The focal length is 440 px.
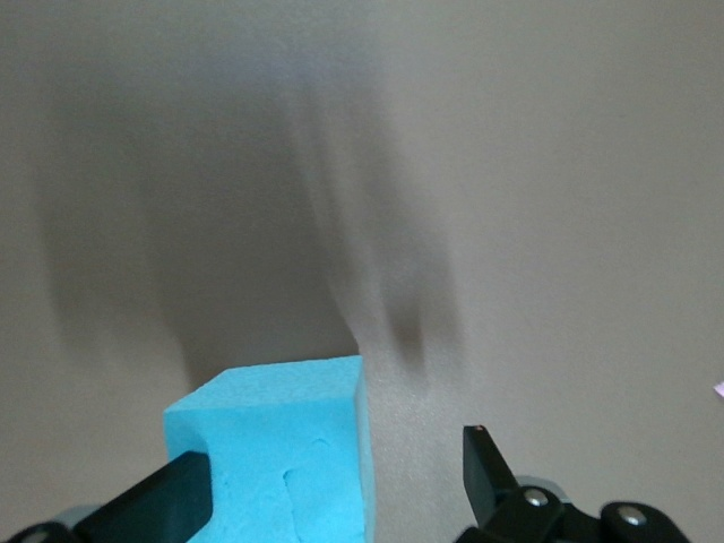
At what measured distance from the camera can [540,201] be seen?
7.42 inches

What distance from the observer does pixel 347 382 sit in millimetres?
148

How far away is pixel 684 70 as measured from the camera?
18.7 centimetres

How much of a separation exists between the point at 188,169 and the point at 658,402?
9.26 inches

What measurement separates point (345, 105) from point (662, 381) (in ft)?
0.628

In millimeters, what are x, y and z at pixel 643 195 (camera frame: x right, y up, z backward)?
(123, 35, -192)

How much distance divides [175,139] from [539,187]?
0.151m

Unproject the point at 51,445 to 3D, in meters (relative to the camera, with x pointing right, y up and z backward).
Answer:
(-0.132, -0.072, -0.182)

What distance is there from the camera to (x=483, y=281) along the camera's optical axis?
0.624ft

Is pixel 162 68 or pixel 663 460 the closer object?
pixel 162 68

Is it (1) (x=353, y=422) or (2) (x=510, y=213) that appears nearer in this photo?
(1) (x=353, y=422)

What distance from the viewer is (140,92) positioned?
0.169 meters

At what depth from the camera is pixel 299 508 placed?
0.133 metres

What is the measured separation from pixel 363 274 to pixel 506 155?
79 mm

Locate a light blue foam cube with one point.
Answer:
[278,454]

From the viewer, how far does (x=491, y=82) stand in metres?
0.181

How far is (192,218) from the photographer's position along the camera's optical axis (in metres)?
0.176

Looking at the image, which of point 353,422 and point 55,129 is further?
point 55,129
